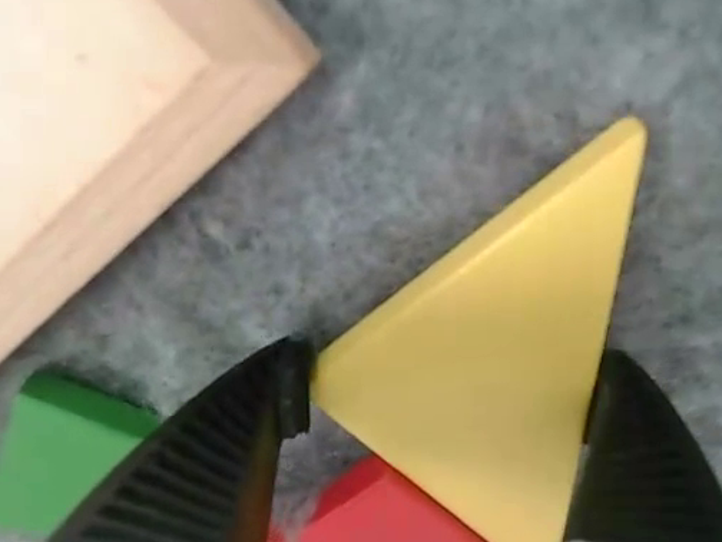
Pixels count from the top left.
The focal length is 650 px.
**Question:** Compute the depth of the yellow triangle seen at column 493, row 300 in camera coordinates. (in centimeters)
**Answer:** About 10.3 centimeters.

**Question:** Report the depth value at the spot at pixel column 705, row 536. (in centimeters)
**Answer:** About 8.1 centimeters.

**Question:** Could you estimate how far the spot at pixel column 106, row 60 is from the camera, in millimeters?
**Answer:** About 93 millimeters.

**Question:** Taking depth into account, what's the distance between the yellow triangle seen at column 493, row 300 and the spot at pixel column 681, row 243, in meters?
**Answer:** About 0.032 meters.

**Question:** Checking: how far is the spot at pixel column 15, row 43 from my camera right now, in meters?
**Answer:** About 0.093 meters.

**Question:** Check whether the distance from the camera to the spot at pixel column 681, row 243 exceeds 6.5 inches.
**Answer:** No.

